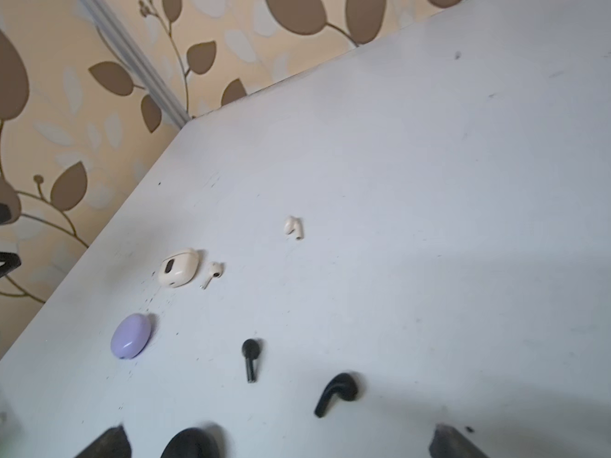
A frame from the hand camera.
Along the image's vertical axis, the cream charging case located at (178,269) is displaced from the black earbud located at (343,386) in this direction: up.
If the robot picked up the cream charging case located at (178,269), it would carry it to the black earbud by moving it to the right in the frame.
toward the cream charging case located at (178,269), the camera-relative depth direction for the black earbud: farther
